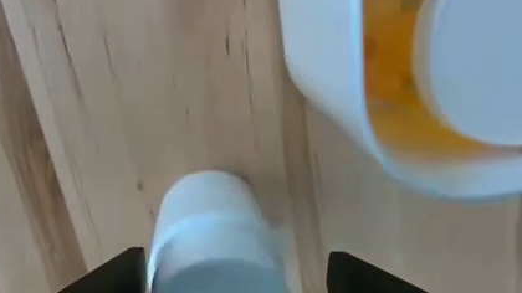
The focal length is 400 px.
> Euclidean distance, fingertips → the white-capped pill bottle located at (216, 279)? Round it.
That's about 0.02 m.
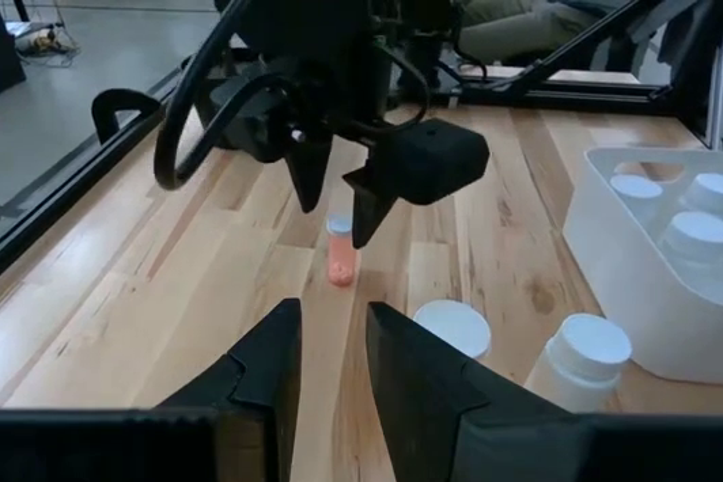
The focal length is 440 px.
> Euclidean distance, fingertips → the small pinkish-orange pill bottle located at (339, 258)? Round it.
That's about 0.25 m.
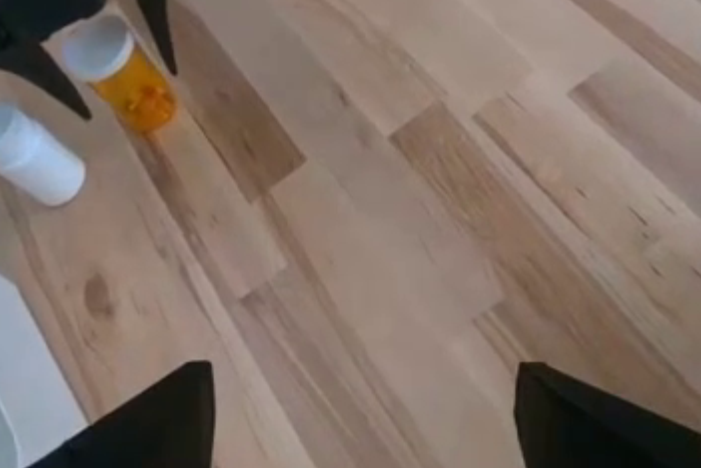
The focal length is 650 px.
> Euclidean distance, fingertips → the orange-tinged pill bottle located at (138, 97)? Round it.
That's about 0.34 m.
